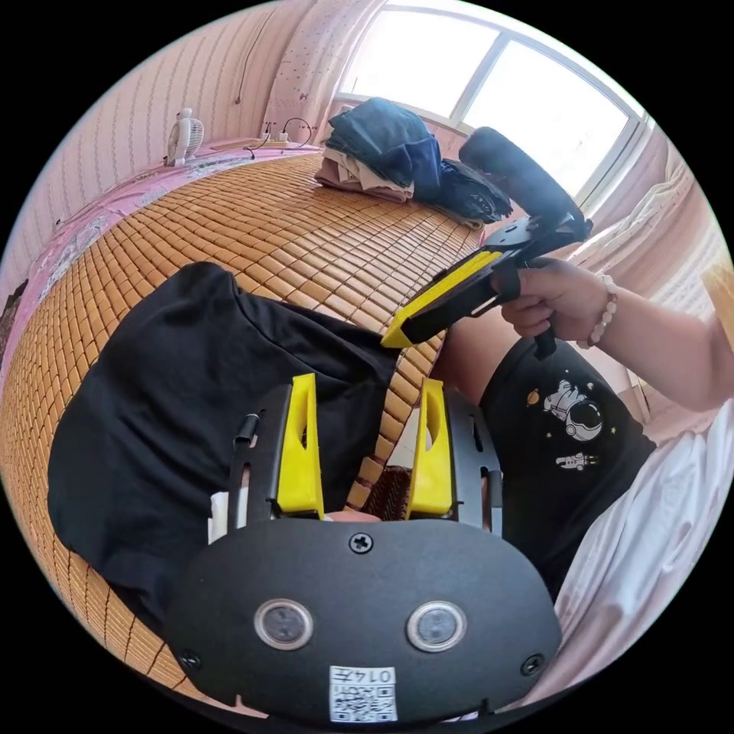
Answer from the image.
Question: Guess how far the spot at <401, 279> is from the lens. I need it in inches.
Answer: 12.5 inches

Question: At what distance from the camera does the spot at <511, 309> appear? I need it in inches.
Answer: 6.0 inches

Question: What distance separates the spot at <449, 338> from the camera? I need it in inches.
Answer: 12.7 inches

Question: The spot at <470, 277> is how far from the camera? I need it in inches.
Answer: 5.1 inches

Question: Tell me whether the spot at <332, 486> is closer to the camera than the spot at <232, 232>. (yes/no)
Answer: yes

Question: If you measured straight from the spot at <470, 277> to the spot at <232, 232> with a ruler, what would you get? I need it in inches.
Answer: 15.2 inches

Question: Distance of the spot at <277, 484> from camera < 1.5 inches? (yes/no)
Answer: no

Question: How far does the spot at <449, 338> sit from the spot at <511, 309>? I need it in inches.
Answer: 6.7 inches

